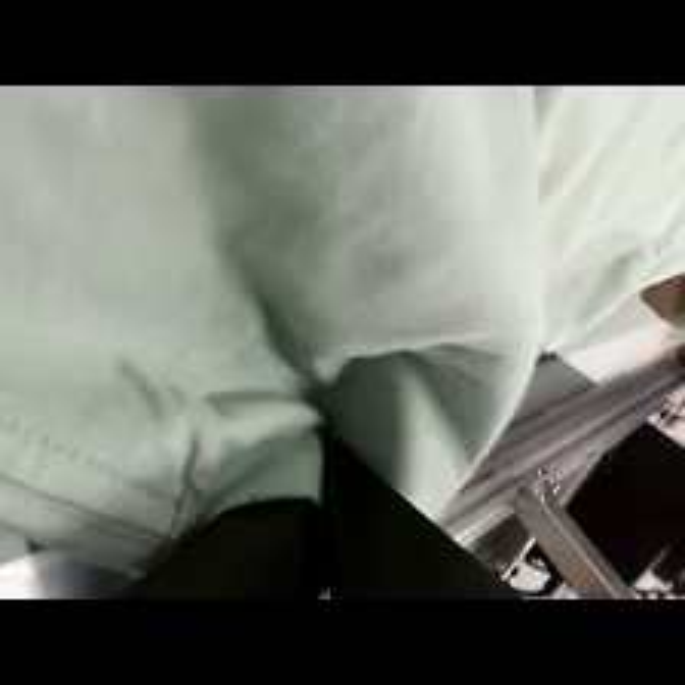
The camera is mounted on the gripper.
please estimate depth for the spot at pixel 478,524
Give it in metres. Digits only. 0.382
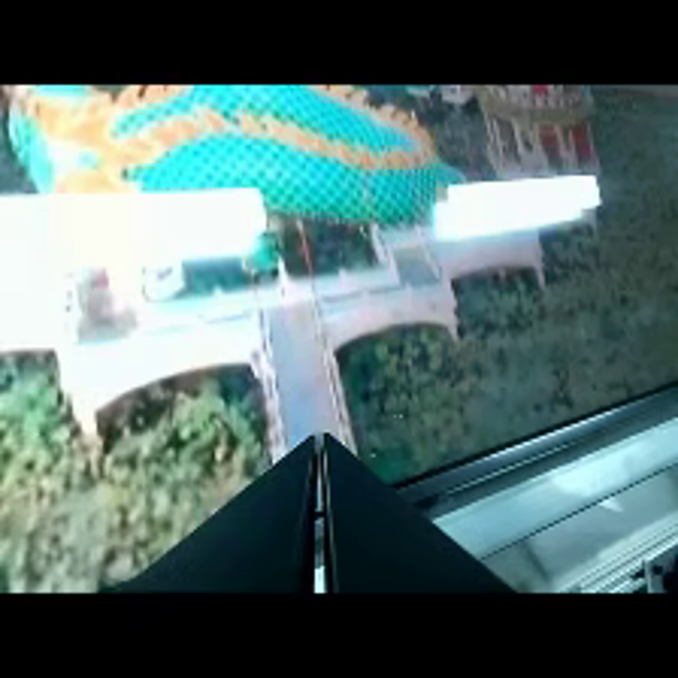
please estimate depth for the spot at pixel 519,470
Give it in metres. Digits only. 0.566
